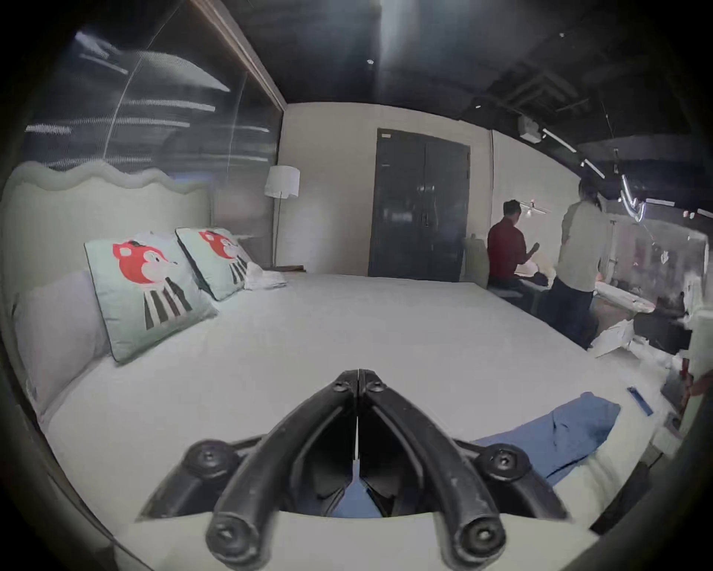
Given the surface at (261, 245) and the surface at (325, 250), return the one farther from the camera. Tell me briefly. That would be the surface at (325, 250).
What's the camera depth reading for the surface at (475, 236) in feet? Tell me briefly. 9 feet, roughly.
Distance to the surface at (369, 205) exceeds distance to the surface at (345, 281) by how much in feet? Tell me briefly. The surface at (369, 205) is farther by 5 feet.
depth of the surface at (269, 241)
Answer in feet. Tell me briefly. Close to 8 feet.
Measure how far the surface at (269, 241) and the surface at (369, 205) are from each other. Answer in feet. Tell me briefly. It comes to 5 feet.
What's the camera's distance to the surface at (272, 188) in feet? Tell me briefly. Maybe 6 feet.
